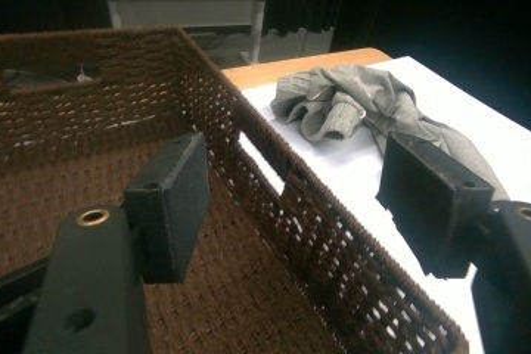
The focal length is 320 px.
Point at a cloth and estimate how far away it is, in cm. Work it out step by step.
Position in the image: (344, 96)
Opposite edges: (277, 83), (474, 146)
Apparent span = sqrt((474 - 277)**2 + (146 - 83)**2) = 207 px
Physical span ~ 25.6 cm
Distance from the camera = focal length * physical span / apparent span = 320 * 25.6 / 207 = 39.6 cm
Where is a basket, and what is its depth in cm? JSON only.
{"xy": [295, 288], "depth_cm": 28.0}
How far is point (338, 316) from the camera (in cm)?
24.0
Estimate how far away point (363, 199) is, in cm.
37.3
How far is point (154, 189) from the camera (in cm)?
7.5
